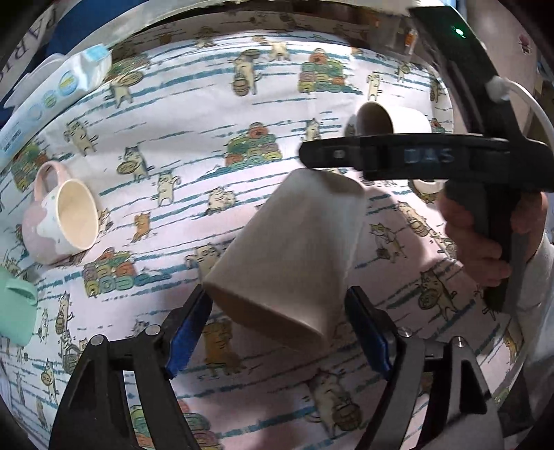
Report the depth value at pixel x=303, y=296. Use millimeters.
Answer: 84 mm
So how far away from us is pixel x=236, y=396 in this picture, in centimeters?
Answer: 10.3 cm
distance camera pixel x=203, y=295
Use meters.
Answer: 0.100 m
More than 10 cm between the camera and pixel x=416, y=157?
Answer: no
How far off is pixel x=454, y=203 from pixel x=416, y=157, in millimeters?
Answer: 69 mm
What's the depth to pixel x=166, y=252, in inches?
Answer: 6.8 in
